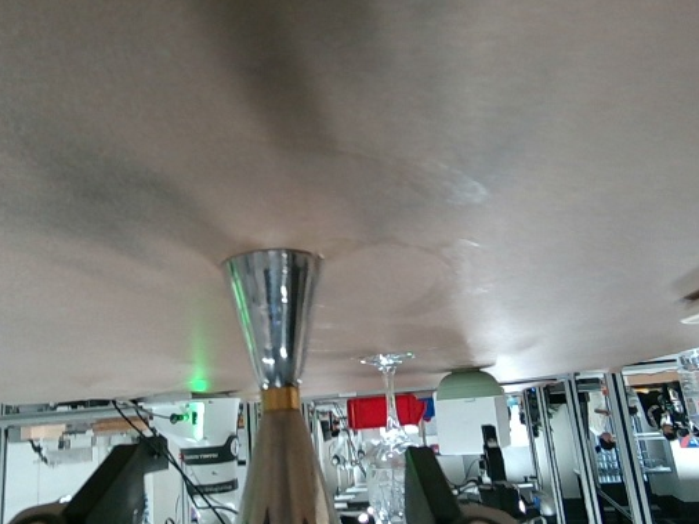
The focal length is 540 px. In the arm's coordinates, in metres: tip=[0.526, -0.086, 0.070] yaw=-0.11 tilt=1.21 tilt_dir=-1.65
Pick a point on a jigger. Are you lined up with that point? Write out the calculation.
Jigger: at (275, 403)
Where the gripper would land if lowered straight down: (254, 242)
Error right in the picture: about 0.001 m
Error up in the picture: about -0.029 m
Picture right, in the arm's axes = (cos(yaw), sin(yaw)) = (cos(-0.11), sin(-0.11)) = (0.994, -0.110)
Picture up, in the arm's axes = (-sin(yaw), cos(yaw)) = (0.110, 0.994)
Move = error right * picture right + error up * picture up = 0.001 * (0.994, -0.110) + (-0.029) * (0.110, 0.994) = (-0.002, -0.029) m
Target = tip + move = (0.526, -0.086) + (-0.002, -0.029) = (0.524, -0.115) m
Length of the move = sqrt((-0.002)^2 + (-0.029)^2) = 0.029 m
Lined up (within 0.02 m)? 0.029 >= 0.02, so no
